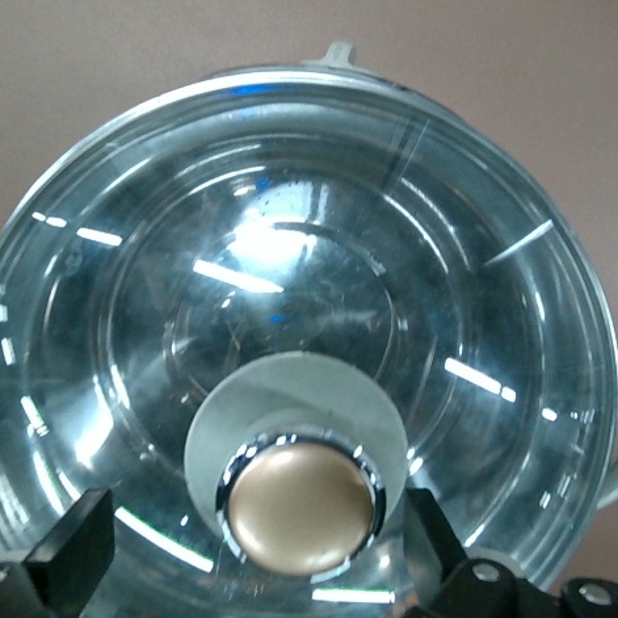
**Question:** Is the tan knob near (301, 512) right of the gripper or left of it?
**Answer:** right

